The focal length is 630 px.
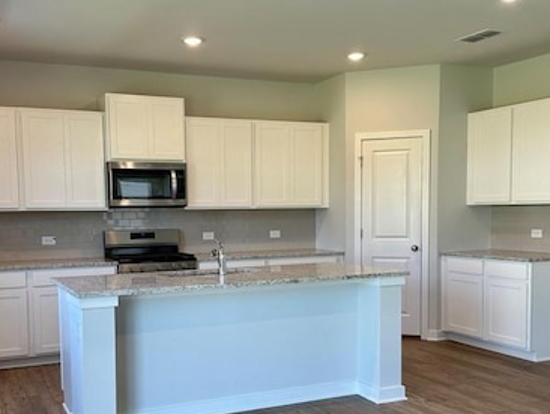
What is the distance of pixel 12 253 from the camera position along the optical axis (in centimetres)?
565

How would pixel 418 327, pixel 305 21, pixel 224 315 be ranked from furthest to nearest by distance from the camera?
pixel 418 327 → pixel 305 21 → pixel 224 315

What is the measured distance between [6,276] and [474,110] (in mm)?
4652

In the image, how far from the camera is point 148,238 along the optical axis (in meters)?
6.15

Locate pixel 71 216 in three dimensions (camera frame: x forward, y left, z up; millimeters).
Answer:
(5887, 1926, -90)

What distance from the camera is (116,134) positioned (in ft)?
18.5

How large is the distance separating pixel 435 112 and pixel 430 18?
64.0 inches

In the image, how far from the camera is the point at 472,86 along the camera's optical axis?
6.40 meters

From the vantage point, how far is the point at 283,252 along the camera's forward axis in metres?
6.58

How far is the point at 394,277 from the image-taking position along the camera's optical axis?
4.29 meters

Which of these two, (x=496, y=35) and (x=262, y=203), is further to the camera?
(x=262, y=203)

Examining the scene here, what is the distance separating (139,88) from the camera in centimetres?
621

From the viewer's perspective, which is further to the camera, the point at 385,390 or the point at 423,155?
the point at 423,155

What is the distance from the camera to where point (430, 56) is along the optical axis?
5.90 metres

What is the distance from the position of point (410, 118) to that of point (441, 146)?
409mm

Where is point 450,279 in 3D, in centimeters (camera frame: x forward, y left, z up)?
(609, -170, -71)

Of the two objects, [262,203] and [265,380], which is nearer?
[265,380]

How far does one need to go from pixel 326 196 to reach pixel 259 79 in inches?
56.5

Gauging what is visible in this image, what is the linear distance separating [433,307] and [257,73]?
9.66 feet

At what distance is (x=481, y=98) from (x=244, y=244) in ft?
9.30

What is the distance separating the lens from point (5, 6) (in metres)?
4.20

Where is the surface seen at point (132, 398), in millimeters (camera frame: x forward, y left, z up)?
(3720, 868, -1165)

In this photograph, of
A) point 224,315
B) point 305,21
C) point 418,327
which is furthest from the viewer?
point 418,327
